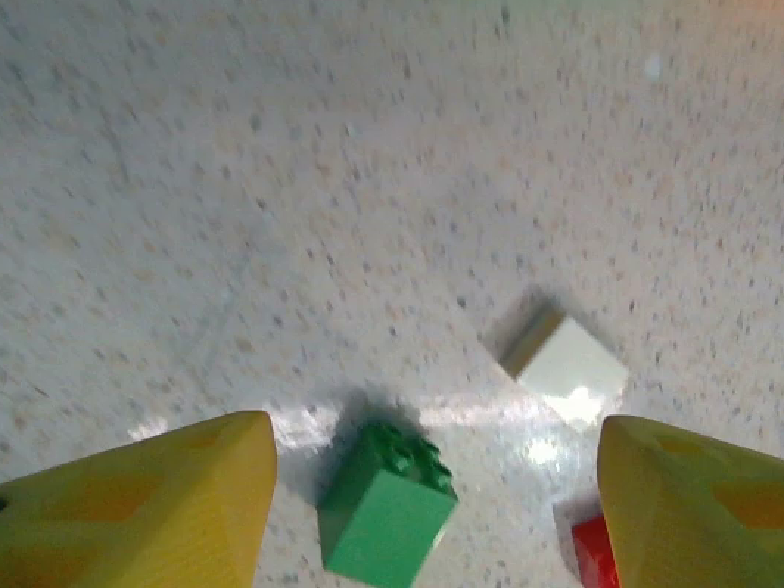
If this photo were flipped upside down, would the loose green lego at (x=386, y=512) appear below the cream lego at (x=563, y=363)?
No
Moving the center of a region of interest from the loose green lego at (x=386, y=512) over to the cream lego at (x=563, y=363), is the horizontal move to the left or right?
Right
